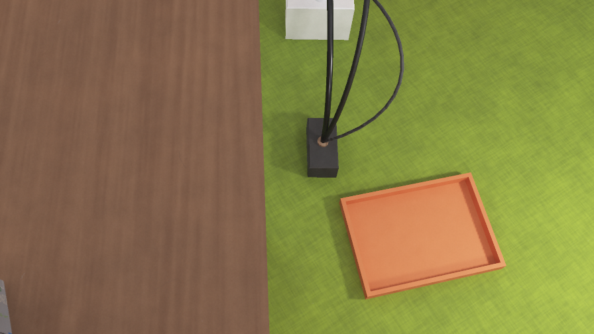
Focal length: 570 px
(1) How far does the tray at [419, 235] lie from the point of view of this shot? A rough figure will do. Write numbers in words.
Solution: Ninety-nine centimetres.
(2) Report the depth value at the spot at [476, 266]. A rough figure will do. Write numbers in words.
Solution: Ninety-seven centimetres.
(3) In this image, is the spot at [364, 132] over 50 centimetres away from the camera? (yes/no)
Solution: Yes.
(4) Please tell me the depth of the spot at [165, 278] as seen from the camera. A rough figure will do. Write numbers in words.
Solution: Twenty-nine centimetres.
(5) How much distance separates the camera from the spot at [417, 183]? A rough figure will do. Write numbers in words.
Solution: One hundred one centimetres.
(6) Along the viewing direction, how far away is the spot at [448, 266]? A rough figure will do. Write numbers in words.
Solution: Ninety-seven centimetres.
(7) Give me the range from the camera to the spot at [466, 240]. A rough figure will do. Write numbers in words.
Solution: Ninety-nine centimetres.
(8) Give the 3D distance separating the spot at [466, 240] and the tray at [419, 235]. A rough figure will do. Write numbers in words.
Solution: Eight centimetres.
